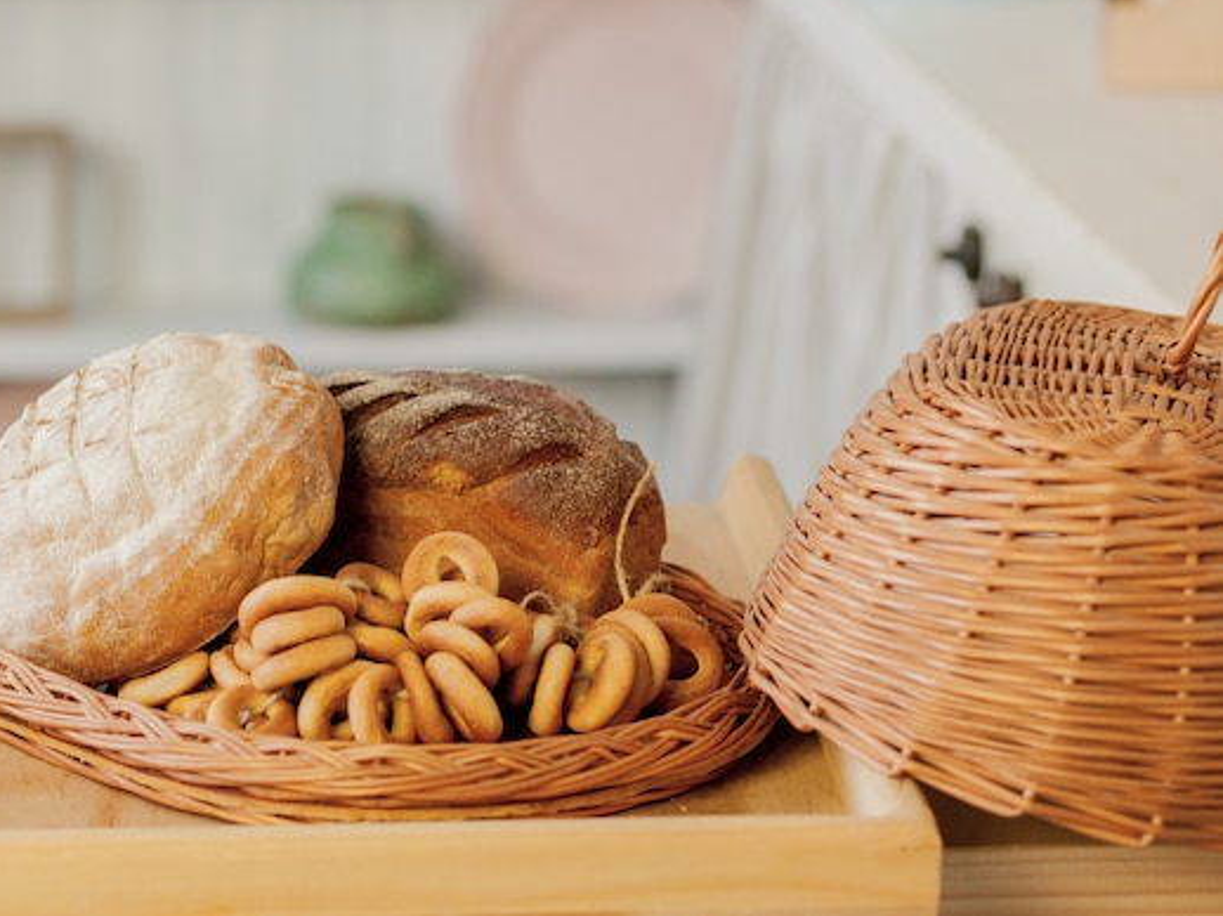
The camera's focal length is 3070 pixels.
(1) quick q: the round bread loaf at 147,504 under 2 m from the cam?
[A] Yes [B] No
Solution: A
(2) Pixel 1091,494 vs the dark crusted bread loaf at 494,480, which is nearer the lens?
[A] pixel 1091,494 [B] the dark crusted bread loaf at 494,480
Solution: A
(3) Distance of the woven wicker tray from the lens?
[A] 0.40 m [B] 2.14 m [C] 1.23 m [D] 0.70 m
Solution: C
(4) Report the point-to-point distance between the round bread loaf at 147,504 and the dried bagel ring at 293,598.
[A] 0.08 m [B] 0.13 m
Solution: A
